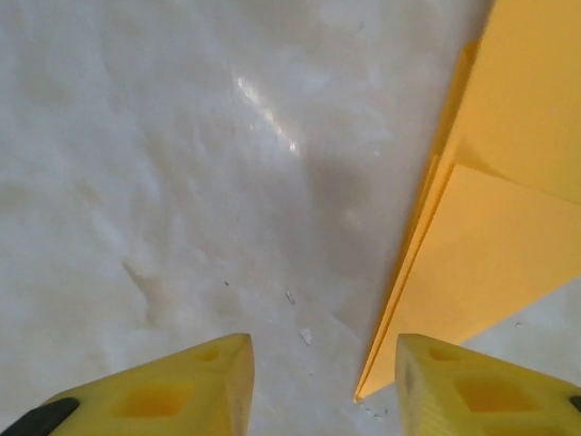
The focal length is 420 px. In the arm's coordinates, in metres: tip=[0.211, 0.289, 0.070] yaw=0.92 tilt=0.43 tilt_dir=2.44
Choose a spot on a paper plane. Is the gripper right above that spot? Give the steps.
Paper plane: at (536, 160)
Where the gripper would land: (320, 287)
Error right in the image: about 0.083 m
Error up in the image: about 0.048 m
Image right, in the arm's axes = (cos(yaw), sin(yaw)) = (cos(0.92), sin(0.92)) = (0.606, 0.796)
Image up, in the arm's axes = (-sin(yaw), cos(yaw)) = (-0.796, 0.606)
Move = error right * image right + error up * image up = 0.083 * (0.606, 0.796) + 0.048 * (-0.796, 0.606) = (0.012, 0.095) m
Goal = tip + move = (0.211, 0.289) + (0.012, 0.095) = (0.223, 0.384) m
Distance to move = sqrt(0.012^2 + 0.095^2) = 0.096 m
Lined up (within 0.02 m)? 0.096 >= 0.02, so no
